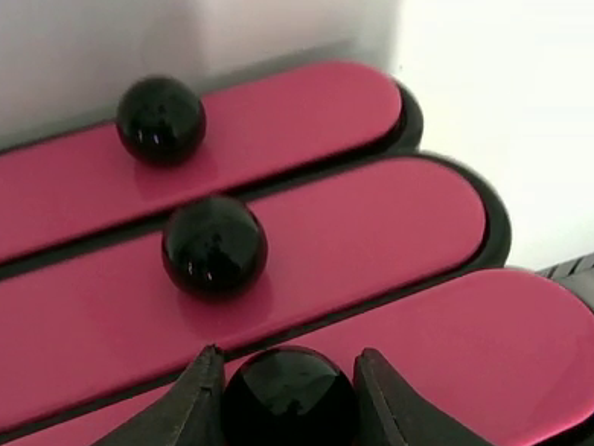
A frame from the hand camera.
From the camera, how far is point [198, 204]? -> The camera is 17.2 cm from point [198, 204].
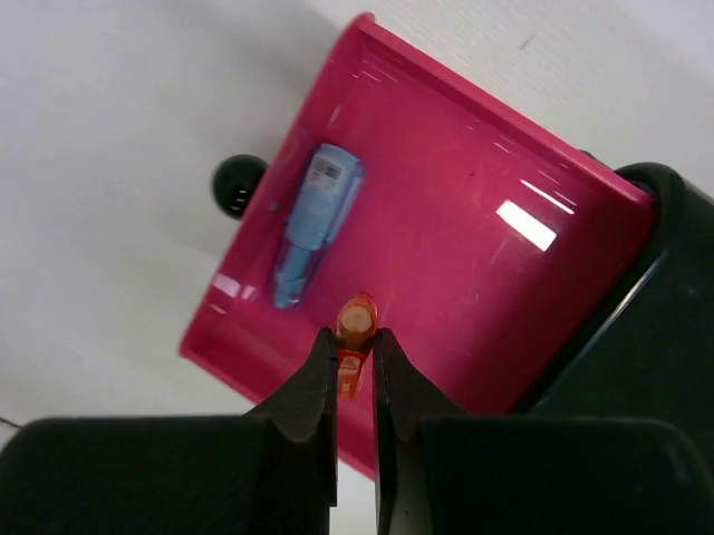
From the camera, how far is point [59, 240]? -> The camera is 32.0 cm from point [59, 240].
